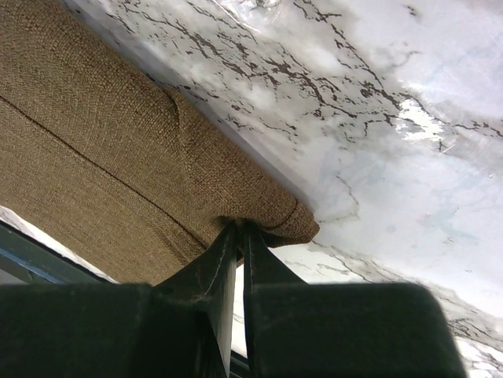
<question>Along the approach vector, what's the offset from the TCP to the cloth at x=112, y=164?</question>
<answer>2 cm</answer>
<question>is the gripper right of the cloth
(A) Yes
(B) No</question>
<answer>(A) Yes</answer>
